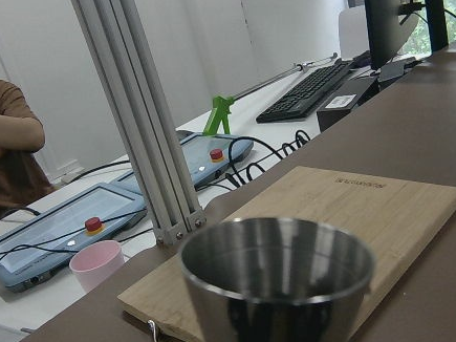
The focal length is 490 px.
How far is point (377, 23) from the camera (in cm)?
102.4
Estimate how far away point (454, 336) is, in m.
0.385
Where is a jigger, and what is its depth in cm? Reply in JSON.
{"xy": [279, 284], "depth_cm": 20.2}
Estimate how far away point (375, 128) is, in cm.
82.5
